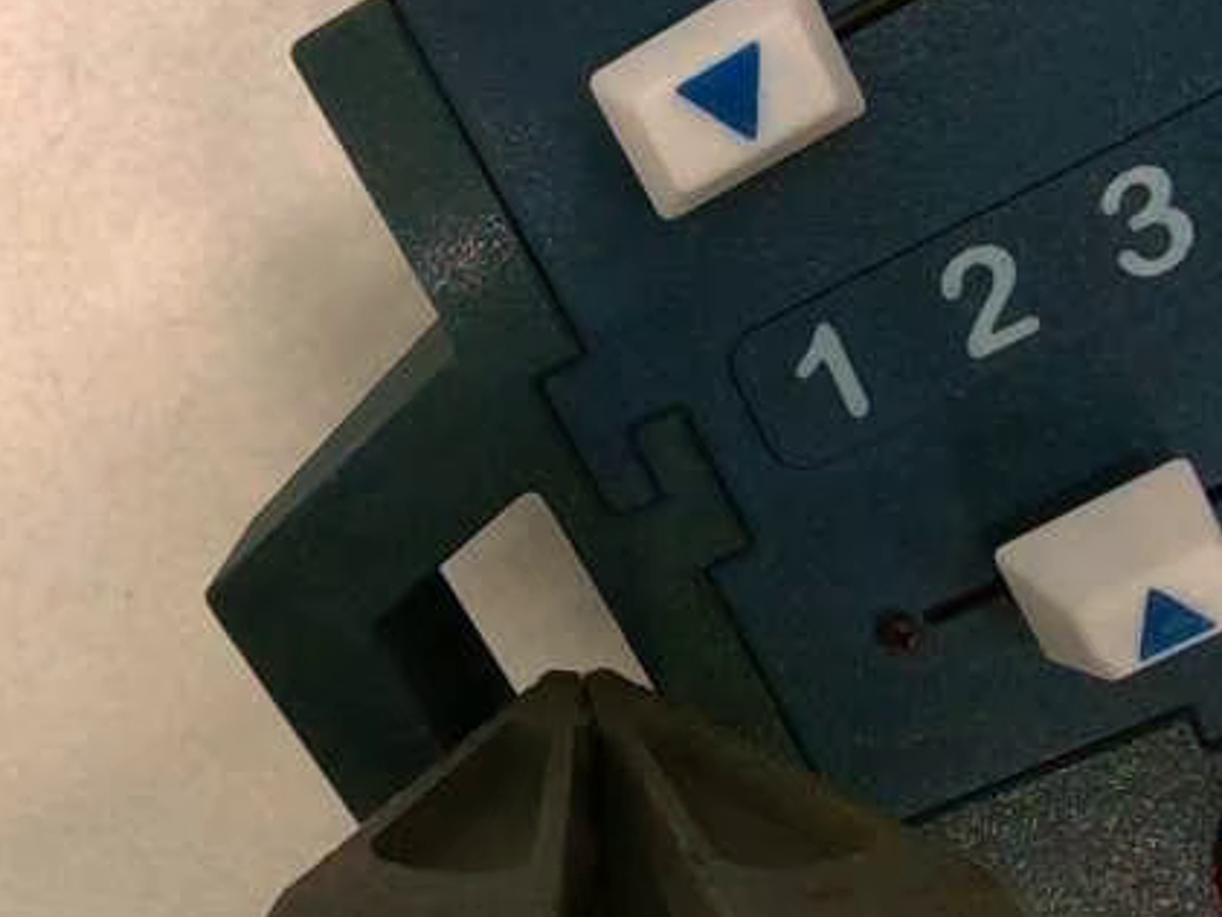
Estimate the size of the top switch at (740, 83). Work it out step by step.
Actual span ≈ 1.8 cm
Endpoints: (625, 149), (832, 32)
Span in pixels = √((832 - 625)² + (149 - 32)²) = 238 px
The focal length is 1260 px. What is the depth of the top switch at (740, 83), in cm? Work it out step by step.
Depth = focal length × actual span / span in pixels = 1260 × 1.8 / 238 = 9.5 cm
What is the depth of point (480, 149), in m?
0.11
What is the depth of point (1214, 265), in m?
0.11
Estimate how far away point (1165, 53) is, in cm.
10.2
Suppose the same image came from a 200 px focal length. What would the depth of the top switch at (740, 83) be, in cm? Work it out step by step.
Depth = focal length × actual span / span in pixels = 200 × 1.8 / 238 = 1.5 cm
